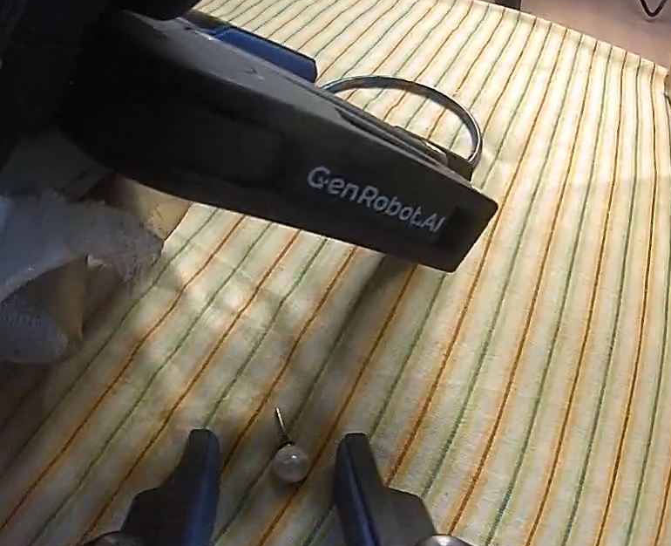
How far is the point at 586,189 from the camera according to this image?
0.622ft

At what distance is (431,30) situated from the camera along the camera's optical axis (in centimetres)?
26.2

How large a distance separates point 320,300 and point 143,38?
9.5 centimetres

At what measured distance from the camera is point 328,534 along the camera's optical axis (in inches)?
4.52

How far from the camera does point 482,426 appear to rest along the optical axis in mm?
133

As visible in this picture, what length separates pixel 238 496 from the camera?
119mm

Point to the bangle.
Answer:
(425,100)

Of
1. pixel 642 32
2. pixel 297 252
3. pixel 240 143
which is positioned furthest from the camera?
pixel 642 32

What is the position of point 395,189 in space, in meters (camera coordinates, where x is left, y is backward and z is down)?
(-0.012, -0.103, -0.016)

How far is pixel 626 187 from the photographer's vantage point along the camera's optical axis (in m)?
0.19

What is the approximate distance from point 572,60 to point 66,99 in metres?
0.27

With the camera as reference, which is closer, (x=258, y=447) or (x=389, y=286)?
(x=258, y=447)

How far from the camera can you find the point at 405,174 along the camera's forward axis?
102mm

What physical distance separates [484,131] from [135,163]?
163 millimetres

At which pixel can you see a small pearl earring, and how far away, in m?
(288, 462), 0.124 m

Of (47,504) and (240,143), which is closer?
(240,143)

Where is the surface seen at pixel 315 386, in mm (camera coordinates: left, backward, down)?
(5, -138, 30)

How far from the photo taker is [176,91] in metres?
0.08

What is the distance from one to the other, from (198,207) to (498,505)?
0.13 meters
